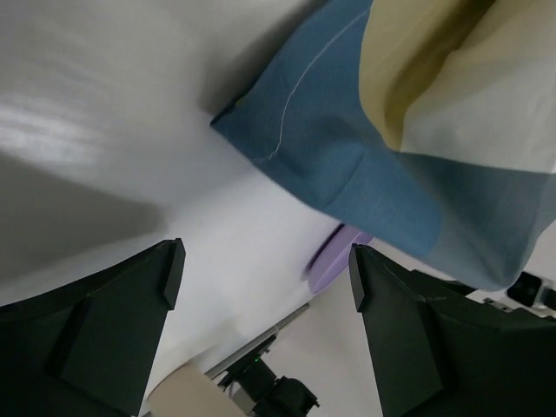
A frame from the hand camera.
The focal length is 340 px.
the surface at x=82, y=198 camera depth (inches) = 4.2
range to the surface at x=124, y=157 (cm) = 10.8
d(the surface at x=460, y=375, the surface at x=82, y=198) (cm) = 11.1
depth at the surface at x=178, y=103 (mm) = 109
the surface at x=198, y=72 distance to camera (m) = 0.106
